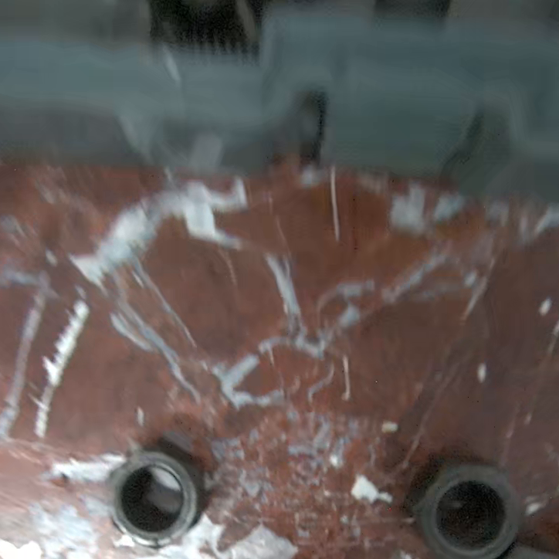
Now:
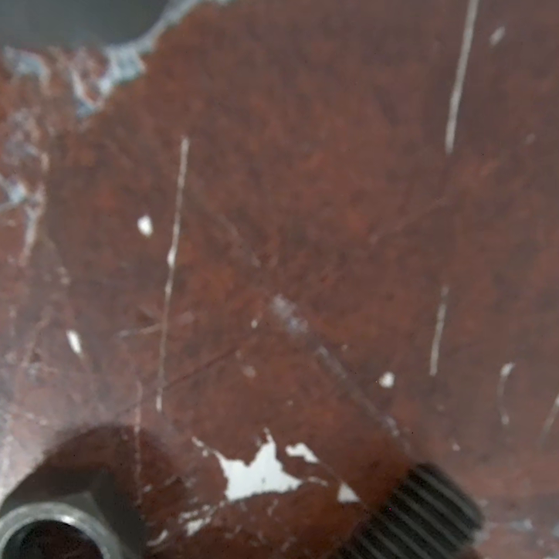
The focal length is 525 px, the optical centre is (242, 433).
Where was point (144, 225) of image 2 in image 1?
[544, 307]
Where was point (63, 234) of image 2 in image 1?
[492, 306]
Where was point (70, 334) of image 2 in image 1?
[480, 368]
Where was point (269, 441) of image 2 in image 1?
out of view
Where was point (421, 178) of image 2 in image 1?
out of view
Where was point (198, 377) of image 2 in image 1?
[558, 405]
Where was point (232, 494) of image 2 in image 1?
out of view
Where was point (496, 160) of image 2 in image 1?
out of view
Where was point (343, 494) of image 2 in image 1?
out of view
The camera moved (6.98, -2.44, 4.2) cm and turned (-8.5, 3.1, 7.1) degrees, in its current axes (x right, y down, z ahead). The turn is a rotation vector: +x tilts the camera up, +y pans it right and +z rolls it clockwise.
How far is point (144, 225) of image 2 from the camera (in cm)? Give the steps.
In image 1: (544, 307)
Lens distortion: small, but non-square pixels can throw off triangulation
Depth by eye ≈ 7.2 cm
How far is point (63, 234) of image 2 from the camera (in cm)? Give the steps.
In image 1: (492, 306)
Lens distortion: small, but non-square pixels can throw off triangulation
Depth by eye ≈ 7.2 cm
